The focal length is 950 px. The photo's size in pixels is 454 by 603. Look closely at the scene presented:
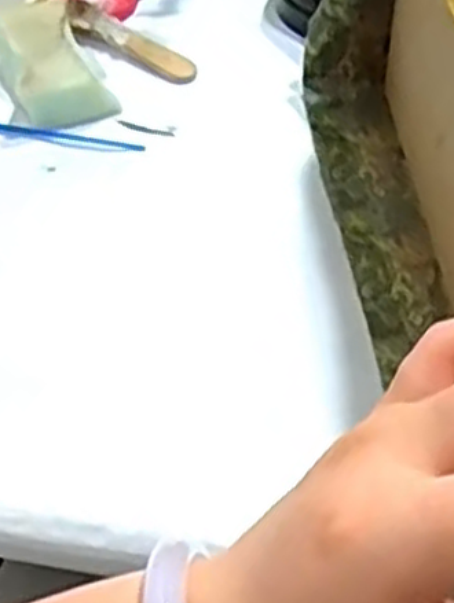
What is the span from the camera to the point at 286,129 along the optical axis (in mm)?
584

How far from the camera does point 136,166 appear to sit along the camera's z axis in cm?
56.6

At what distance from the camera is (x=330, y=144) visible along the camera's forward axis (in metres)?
0.572

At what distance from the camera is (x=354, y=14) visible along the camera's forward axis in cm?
57.2

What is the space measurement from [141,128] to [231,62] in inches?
3.53

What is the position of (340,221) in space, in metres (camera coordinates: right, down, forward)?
(0.062, -0.044, 0.524)

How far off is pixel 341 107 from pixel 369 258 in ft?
0.445

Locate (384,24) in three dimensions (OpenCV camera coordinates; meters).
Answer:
(0.095, -0.167, 0.578)

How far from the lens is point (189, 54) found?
25.46 inches

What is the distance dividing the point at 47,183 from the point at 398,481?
1.277 ft

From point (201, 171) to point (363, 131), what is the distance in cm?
10.6

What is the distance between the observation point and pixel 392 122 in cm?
58.8

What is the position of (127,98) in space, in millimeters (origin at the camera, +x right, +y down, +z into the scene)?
(-64, -131, 613)

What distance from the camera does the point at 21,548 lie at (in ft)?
1.356

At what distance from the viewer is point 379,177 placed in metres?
0.553

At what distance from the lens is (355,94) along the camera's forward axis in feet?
1.973
